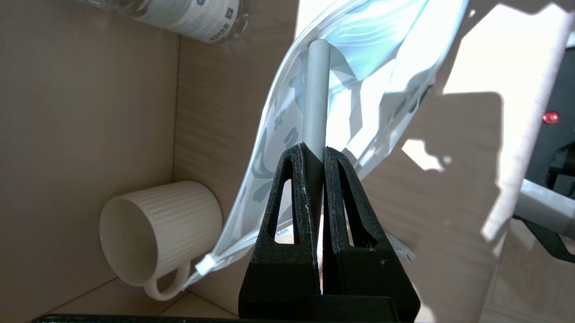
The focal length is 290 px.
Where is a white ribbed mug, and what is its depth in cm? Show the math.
Pixel: (160, 221)
Endpoints: (115, 197), (195, 257)
Span in pixels = √((195 - 115)² + (257 - 197)²) = 100 px
Real span ≈ 10.1 cm
Depth = focal length · real span / span in pixels = 290 · 10.1 / 100 = 29.3 cm
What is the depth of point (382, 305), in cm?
6.4
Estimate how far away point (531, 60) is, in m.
0.207
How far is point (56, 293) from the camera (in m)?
0.275
